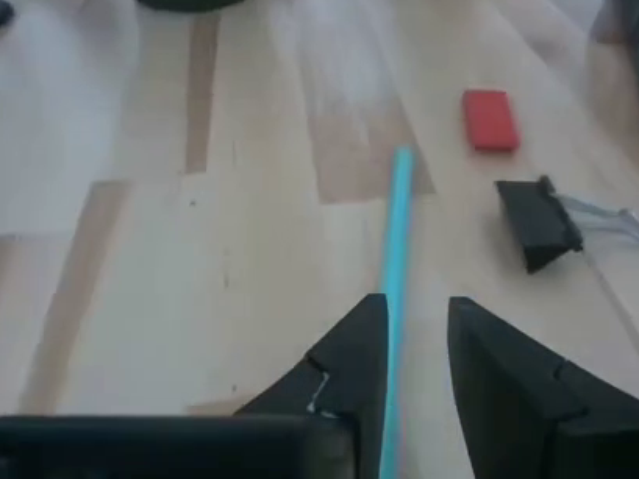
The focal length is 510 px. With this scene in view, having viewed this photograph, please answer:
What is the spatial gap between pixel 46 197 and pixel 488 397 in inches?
7.24

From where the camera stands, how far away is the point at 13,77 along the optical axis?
268 mm

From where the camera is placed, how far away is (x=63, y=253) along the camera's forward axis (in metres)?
0.181

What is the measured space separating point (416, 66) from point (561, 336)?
0.171 meters

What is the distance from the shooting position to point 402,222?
181 mm

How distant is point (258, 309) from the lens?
0.525 feet

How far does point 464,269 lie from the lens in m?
0.166

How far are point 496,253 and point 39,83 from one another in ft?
0.771

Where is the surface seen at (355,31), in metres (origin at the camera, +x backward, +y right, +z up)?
(-0.295, 0.022, 0.123)

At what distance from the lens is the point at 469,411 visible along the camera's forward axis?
88 millimetres

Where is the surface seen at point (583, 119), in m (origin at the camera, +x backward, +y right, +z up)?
(-0.224, 0.124, 0.056)

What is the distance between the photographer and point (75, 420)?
0.123ft

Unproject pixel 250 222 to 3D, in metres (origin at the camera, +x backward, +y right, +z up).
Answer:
(-0.187, -0.024, 0.006)

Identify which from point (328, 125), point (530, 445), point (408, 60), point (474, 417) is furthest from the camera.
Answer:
point (408, 60)

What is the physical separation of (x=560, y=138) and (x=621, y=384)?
120 mm

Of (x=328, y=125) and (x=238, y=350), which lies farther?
(x=328, y=125)

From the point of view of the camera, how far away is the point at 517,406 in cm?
6.6

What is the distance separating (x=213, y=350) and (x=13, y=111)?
17.1cm

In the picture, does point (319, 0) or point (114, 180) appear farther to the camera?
point (319, 0)

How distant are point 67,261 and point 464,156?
0.504 feet

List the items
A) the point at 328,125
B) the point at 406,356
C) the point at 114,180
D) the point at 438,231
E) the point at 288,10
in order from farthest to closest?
the point at 288,10 > the point at 328,125 > the point at 114,180 > the point at 438,231 > the point at 406,356

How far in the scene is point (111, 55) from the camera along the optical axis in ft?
0.925

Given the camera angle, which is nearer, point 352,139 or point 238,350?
point 238,350
